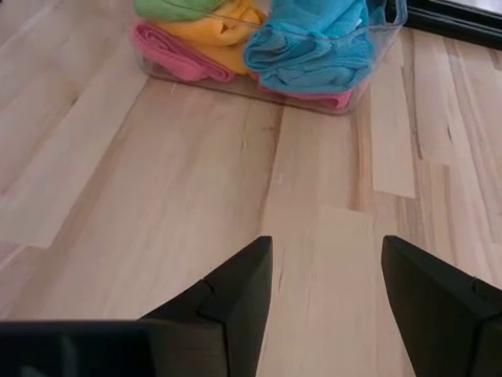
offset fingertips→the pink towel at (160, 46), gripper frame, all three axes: 0.139m to the left, then 0.070m up, then 0.240m forward
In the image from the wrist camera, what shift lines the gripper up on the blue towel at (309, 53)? 0.003m to the left, then 0.063m up
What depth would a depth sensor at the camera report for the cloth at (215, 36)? ~0.302m
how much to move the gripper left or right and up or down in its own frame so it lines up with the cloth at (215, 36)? 0.086m to the left, then 0.079m up
